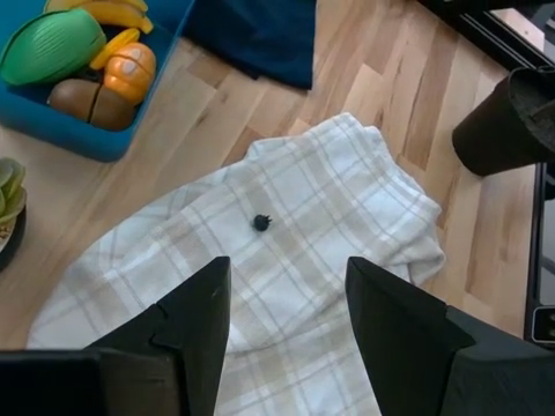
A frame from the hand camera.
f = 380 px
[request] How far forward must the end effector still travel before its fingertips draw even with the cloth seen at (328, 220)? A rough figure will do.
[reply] 25 centimetres from the fingertips.
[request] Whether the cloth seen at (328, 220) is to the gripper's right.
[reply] Yep
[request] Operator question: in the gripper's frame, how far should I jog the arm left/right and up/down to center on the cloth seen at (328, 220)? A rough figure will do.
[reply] Move 6 centimetres to the right and 8 centimetres down.
